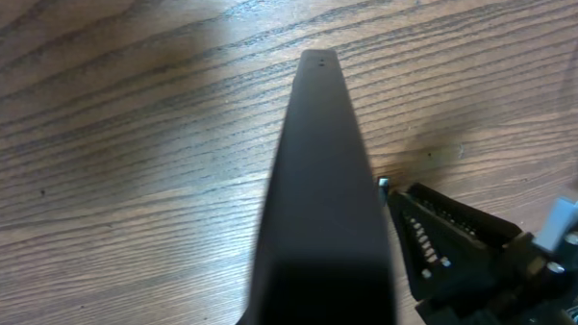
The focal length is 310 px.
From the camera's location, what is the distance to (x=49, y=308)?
22.3cm

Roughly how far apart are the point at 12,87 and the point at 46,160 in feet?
0.134

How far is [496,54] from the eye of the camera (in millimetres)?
229

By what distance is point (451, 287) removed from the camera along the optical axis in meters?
0.195

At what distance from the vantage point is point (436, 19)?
0.660 feet

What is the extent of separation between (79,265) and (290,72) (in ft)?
0.632

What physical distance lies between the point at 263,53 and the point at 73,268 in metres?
0.192

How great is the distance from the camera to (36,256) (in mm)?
201

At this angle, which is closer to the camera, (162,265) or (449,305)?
(449,305)

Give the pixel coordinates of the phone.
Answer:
(319, 203)

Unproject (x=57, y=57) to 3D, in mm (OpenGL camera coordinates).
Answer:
(-113, 51, -154)

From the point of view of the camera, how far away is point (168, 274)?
24.0 centimetres

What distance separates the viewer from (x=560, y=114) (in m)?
0.285

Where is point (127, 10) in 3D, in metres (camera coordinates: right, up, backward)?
(-0.078, 0.074, -0.153)

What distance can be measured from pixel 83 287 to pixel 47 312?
3.2 centimetres

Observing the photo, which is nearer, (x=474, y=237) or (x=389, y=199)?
(x=474, y=237)

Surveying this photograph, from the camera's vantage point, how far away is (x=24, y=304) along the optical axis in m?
0.216

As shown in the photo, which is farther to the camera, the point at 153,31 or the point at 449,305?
the point at 449,305
